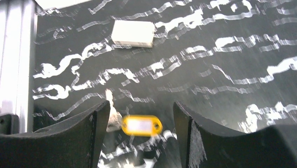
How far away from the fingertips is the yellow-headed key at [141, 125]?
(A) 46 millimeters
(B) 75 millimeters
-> (A)
